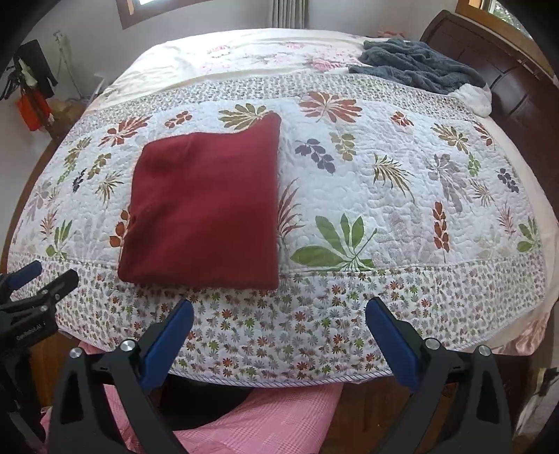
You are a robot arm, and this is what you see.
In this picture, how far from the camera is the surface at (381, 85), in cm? Depth: 53.4 centimetres.
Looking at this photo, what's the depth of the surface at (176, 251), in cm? Close to 25.9 centimetres.
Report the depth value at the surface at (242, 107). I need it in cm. The surface at (242, 107) sits about 49.7 centimetres away.
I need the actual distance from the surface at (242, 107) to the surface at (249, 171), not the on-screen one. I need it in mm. I'd say 308 millimetres.
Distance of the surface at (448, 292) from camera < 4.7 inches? No.
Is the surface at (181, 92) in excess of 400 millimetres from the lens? Yes.
